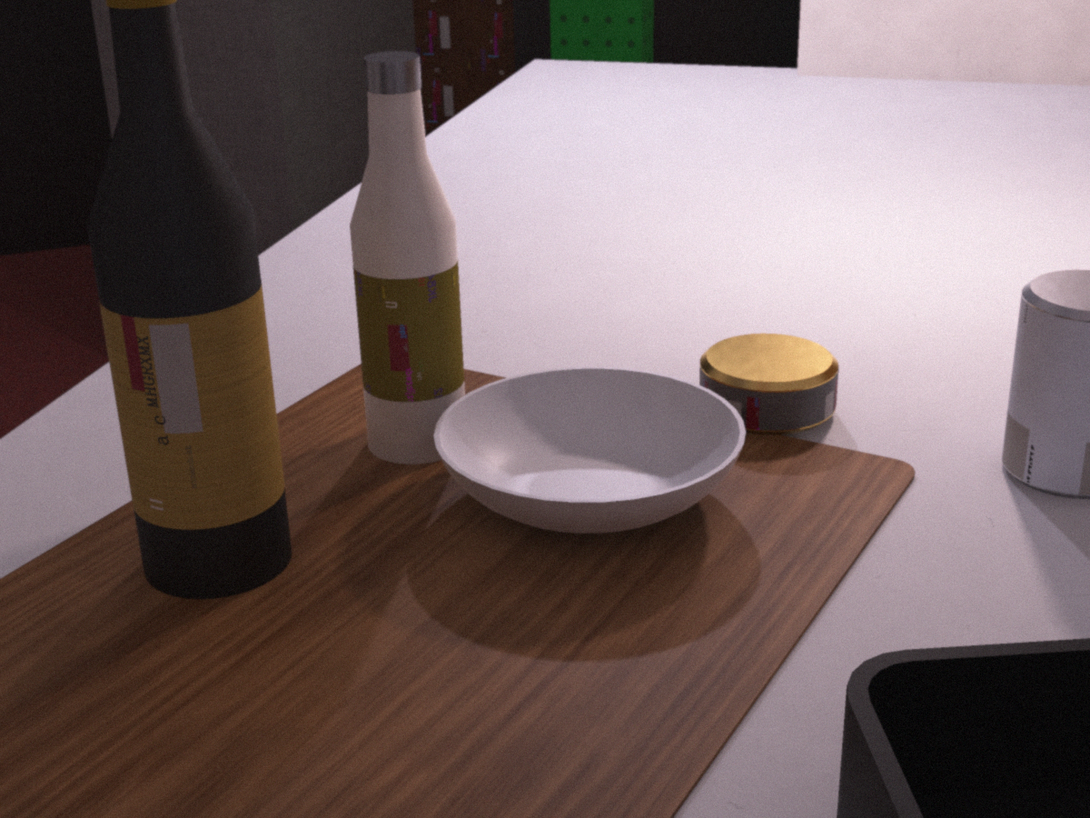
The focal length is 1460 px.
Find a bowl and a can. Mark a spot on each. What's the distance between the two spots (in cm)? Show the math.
Bowl: pixel (589, 446), depth ≈ 85.6 cm
Can: pixel (773, 381), depth ≈ 86.4 cm
Gap across the image ≈ 11.6 cm
Depth gap = 86.4 − 85.6 = 0.8 cm
Distance = √(gap across the image² + depth gap²) = √(11.6² + 0.8²) = 11.6 cm
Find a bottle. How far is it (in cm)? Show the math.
Position in the image: (185, 329)
Edges: (100, 306), (261, 287)
Apparent size = √((261 − 100)² + (306 − 287)²) = 162 px
Real size ≈ 7.4 cm
Distance = focal length × real size ÷ apparent size = 1460 × 7.4 ÷ 162 = 66.7 cm
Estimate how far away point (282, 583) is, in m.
0.737
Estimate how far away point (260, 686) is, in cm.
65.8
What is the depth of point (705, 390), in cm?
83.8
